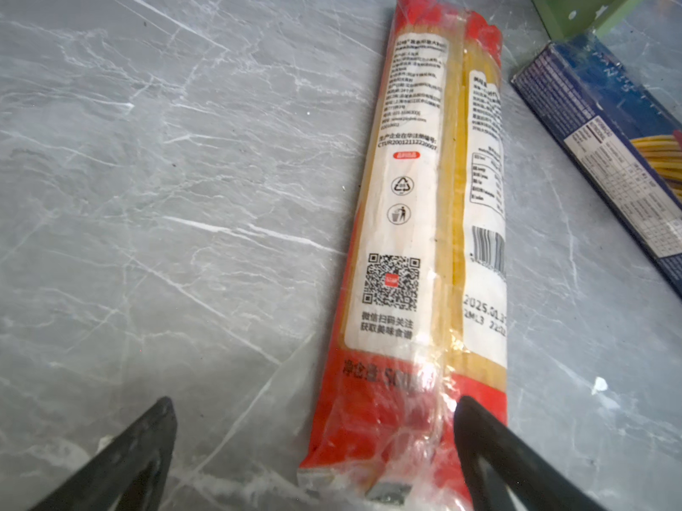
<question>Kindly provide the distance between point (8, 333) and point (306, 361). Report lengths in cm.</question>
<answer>12.2 cm</answer>
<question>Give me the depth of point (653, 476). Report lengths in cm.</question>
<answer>17.0 cm</answer>
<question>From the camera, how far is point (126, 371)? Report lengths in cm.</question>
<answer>11.2 cm</answer>
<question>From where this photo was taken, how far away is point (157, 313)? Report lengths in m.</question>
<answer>0.121 m</answer>
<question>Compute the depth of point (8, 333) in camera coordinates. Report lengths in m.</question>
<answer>0.103 m</answer>
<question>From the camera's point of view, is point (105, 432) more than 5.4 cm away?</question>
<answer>yes</answer>
